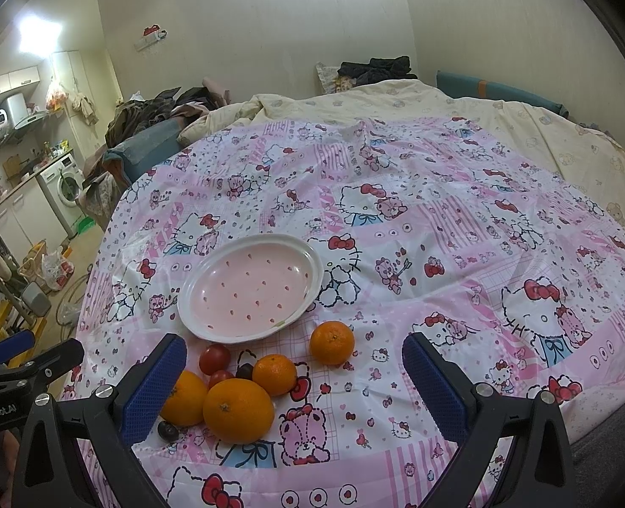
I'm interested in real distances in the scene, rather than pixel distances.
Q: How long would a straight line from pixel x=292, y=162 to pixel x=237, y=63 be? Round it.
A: 125 cm
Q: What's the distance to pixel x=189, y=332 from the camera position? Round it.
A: 30 cm
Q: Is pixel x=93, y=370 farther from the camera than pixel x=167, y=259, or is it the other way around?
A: pixel x=167, y=259
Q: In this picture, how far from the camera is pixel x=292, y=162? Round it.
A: 61 cm
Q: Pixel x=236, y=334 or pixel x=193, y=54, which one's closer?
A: pixel x=236, y=334
